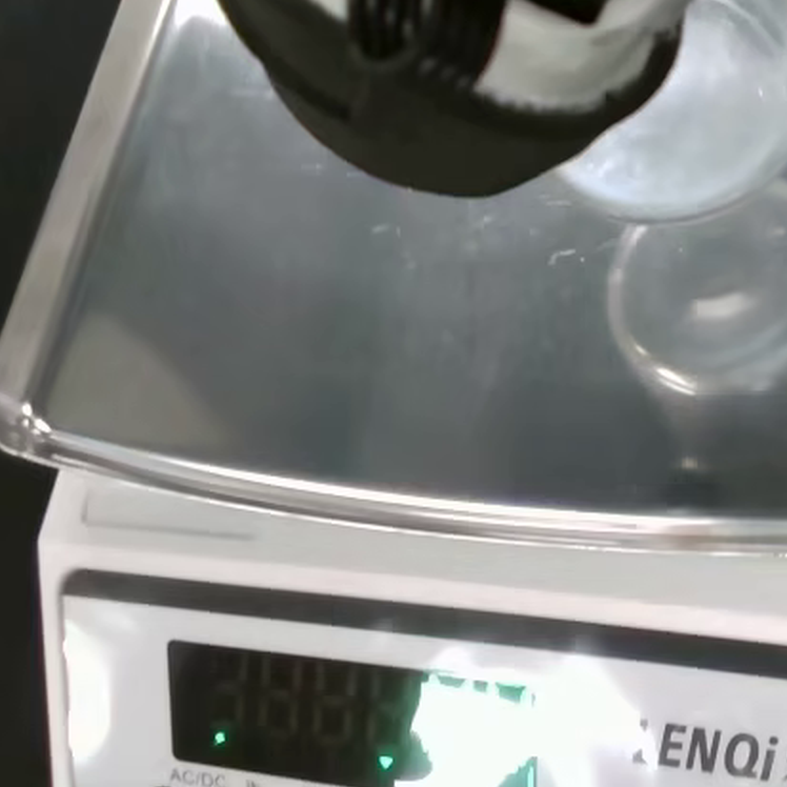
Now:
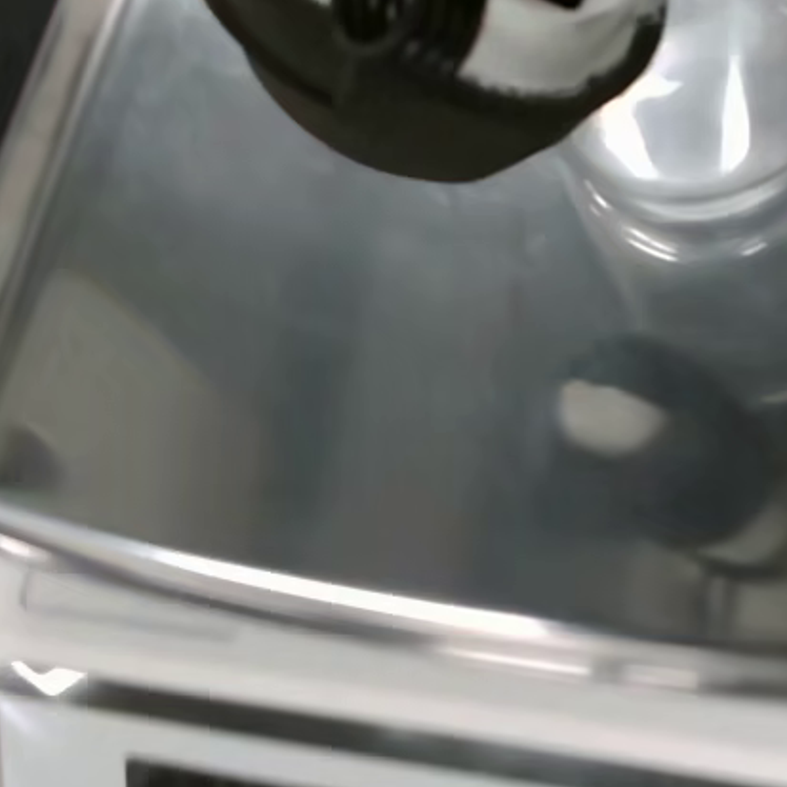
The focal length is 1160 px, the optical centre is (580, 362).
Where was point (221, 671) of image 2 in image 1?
[244, 566]
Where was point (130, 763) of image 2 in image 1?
[171, 643]
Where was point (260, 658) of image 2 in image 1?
[274, 554]
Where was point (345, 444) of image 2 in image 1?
[339, 384]
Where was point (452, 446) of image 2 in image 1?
[422, 383]
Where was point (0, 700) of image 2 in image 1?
[66, 599]
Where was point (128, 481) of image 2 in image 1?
[169, 415]
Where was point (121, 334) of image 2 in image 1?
[160, 303]
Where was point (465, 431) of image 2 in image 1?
[432, 371]
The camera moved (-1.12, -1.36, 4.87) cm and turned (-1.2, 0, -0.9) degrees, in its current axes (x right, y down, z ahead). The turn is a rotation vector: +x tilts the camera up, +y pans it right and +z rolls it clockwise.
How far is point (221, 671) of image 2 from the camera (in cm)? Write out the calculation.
Same point in image 1: (244, 566)
Lens distortion: small
Without the rotation = (244, 566) rotated by (1.2, 0, 0.9) degrees = (242, 536)
Parallax in y = 536 - 671 = -135 px
Pixels from centre = 536 - 362 = 174 px
Depth = (focal length * move down - pixels from centre * move ahead) / parallax = (1160 * (-1.36) - 174 * 4.87) / (-135) = (-1577.6 - 847.38) / (-135) = -2424.98 / (-135) = 18.0 cm
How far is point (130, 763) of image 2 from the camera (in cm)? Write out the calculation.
Same point in image 1: (171, 643)
Lens distortion: small
Without the rotation = (171, 643) rotated by (1.2, 0, 0.9) degrees = (169, 611)
Parallax in y = 611 - 763 = -152 px
Pixels from centre = 611 - 362 = 249 px
Depth = (focal length * move down - pixels from centre * move ahead) / parallax = (1160 * (-1.36) - 249 * 4.87) / (-152) = (-1577.6 - 1212.63) / (-152) = -2790.23 / (-152) = 18.4 cm
